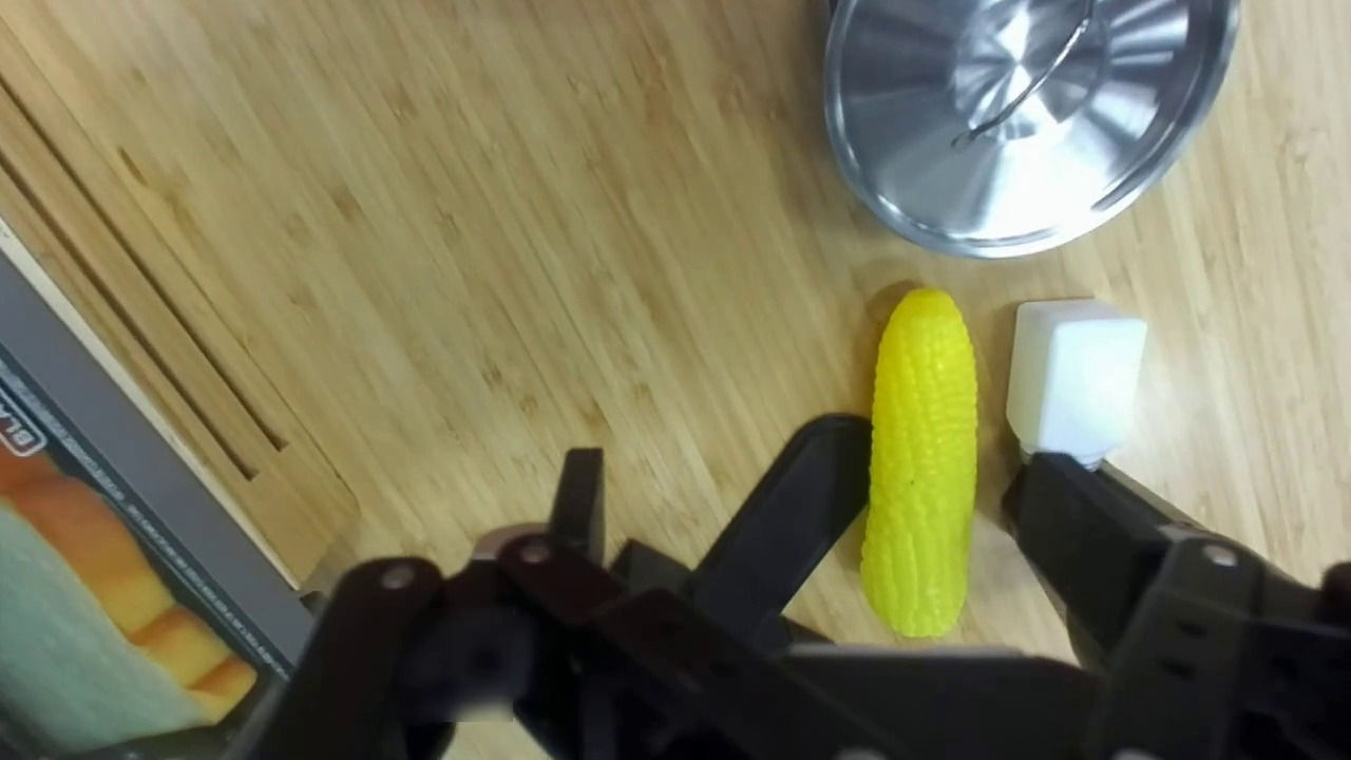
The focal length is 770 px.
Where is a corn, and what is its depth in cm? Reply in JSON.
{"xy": [921, 494], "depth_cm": 32.1}
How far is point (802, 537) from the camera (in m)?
0.367
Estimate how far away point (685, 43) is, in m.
0.290
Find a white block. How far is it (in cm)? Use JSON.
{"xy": [1077, 339], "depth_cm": 29.9}
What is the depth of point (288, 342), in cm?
33.5
